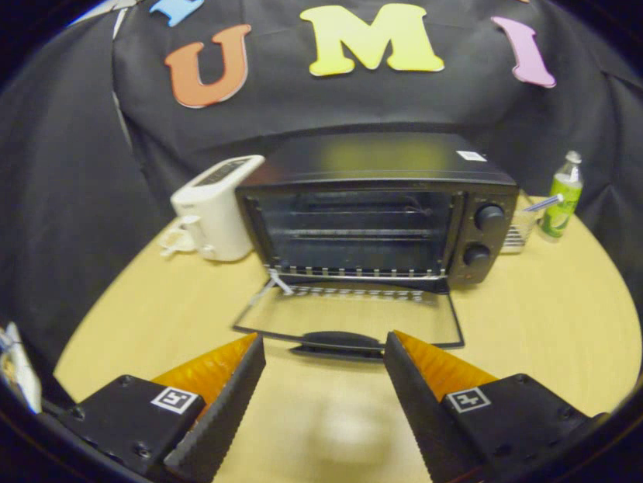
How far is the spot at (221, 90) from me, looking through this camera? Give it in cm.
approximately 51 cm
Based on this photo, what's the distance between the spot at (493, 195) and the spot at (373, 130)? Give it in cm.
approximately 43 cm
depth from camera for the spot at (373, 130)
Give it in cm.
approximately 54 cm
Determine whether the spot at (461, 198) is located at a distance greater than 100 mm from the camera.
yes
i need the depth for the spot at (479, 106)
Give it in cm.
approximately 44 cm
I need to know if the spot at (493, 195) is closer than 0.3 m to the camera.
yes
